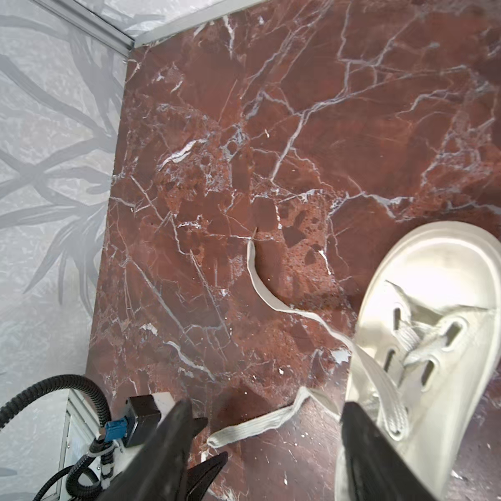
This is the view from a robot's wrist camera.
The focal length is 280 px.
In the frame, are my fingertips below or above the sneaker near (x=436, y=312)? The fingertips appear below the sneaker near (x=436, y=312) in the frame.
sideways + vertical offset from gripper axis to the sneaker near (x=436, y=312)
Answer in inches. Go 4.9 in to the right and 1.4 in down.
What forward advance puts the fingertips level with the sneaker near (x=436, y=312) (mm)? About 96 mm.
